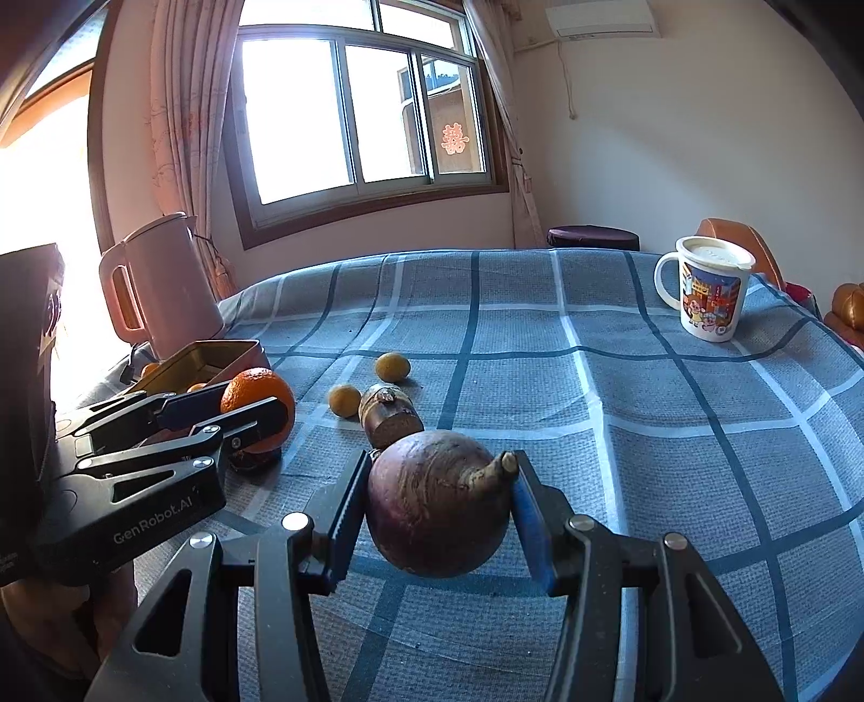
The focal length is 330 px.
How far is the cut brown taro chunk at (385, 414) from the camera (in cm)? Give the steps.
Real size ≈ 3.4 cm
Edges: (362, 426), (411, 401)
Apparent size = sqrt((411 - 362)^2 + (426 - 401)^2) = 55 px
Distance from the camera = focal length * real size / apparent size = 330 * 3.4 / 55 = 20.4 cm
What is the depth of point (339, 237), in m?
1.33
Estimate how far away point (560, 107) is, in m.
1.72
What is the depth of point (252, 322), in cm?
48.0
